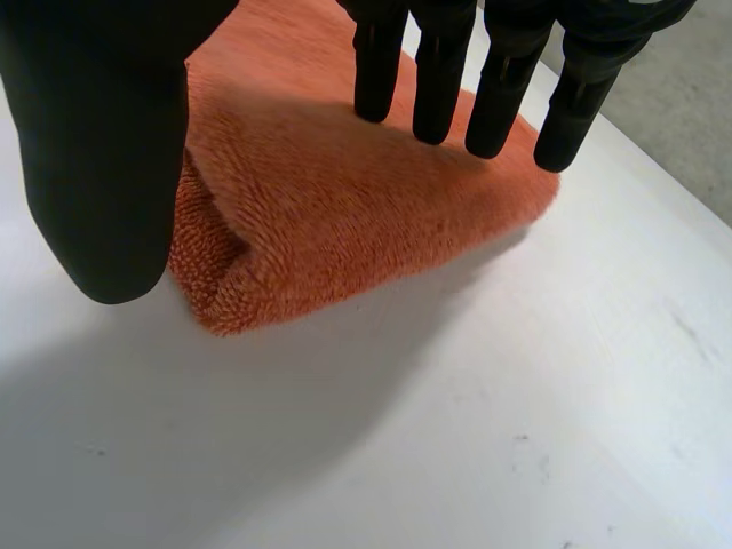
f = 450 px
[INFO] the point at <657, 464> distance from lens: 183 millimeters
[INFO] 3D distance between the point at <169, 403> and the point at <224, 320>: 24 millimeters
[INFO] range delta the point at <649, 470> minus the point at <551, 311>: -39 millimeters
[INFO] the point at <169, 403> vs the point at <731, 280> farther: the point at <731, 280>
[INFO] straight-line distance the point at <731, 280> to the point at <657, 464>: 311 millimeters
